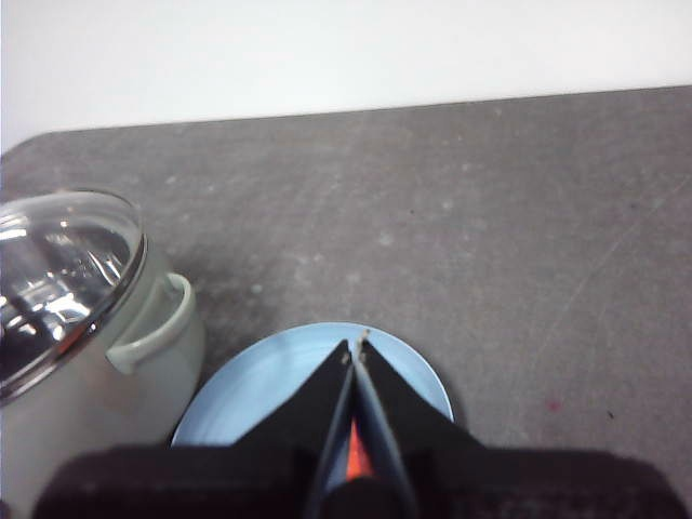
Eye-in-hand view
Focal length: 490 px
**Question:** What depth does the camera see the plate at <260, 390> at?
a: 39 cm
b: 63 cm
**Answer:** a: 39 cm

**Question:** How far is the plate at <260, 390> located from the spot at <549, 378>?
a: 221 cm
b: 23 cm
c: 103 cm
d: 48 cm
**Answer:** b: 23 cm

**Question:** Farther one, the spot at <549, 378> or the spot at <21, 134>?
a: the spot at <21, 134>
b: the spot at <549, 378>
**Answer:** a: the spot at <21, 134>

**Question:** which of the spot at <165, 389> and the spot at <7, 28> does the camera see from farther away
a: the spot at <7, 28>
b: the spot at <165, 389>
**Answer:** a: the spot at <7, 28>

**Question:** What depth would a depth sensor at the camera report for the spot at <284, 71>?
a: 42 cm
b: 78 cm
c: 22 cm
**Answer:** b: 78 cm

**Question:** In terms of depth, which comes first from the camera: the spot at <402, 289> or the spot at <269, 83>?
a: the spot at <269, 83>
b: the spot at <402, 289>
**Answer:** b: the spot at <402, 289>

